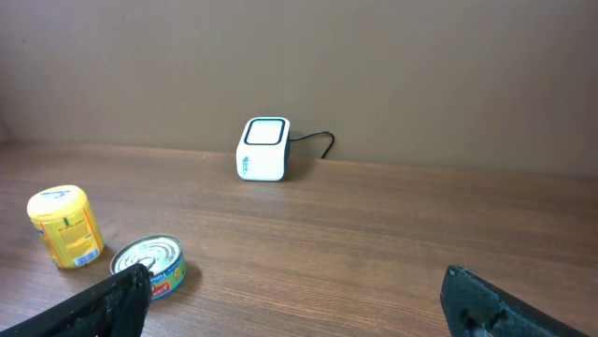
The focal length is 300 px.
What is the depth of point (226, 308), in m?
0.306
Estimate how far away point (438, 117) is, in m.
0.571
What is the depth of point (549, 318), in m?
0.062
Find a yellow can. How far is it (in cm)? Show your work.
Pixel: (59, 210)
Opposite edges: (49, 189), (86, 263)
Span in the image = sqrt((86 - 49)^2 + (263 - 189)^2) = 83 px
Actual span: about 9.8 cm
Depth = focal length * actual span / span in the image = 300 * 9.8 / 83 = 35.4 cm
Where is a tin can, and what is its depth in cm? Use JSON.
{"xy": [154, 252], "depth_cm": 34.0}
